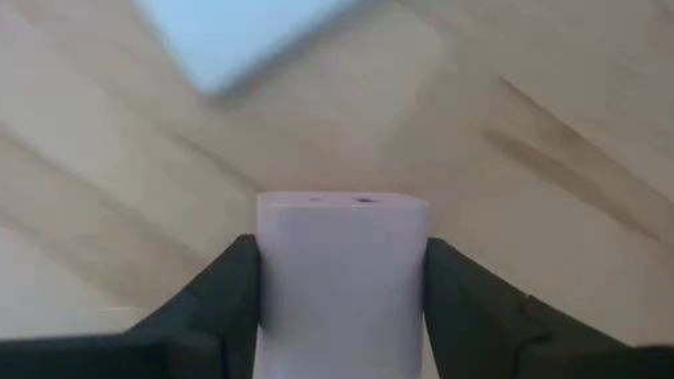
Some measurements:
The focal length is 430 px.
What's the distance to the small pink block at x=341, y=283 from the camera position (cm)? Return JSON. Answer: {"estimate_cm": 9.7}
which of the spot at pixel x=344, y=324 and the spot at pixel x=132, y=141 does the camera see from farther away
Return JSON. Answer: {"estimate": "spot at pixel x=132, y=141"}
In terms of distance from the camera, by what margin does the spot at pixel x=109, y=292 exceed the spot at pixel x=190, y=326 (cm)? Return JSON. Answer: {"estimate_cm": 6.3}
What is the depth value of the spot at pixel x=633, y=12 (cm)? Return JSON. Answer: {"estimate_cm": 13.1}
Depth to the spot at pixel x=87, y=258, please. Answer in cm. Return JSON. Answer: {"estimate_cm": 12.1}
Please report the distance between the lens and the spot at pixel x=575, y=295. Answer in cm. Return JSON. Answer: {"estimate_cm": 13.9}
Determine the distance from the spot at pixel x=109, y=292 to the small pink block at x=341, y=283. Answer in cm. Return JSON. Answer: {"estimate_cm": 7.4}
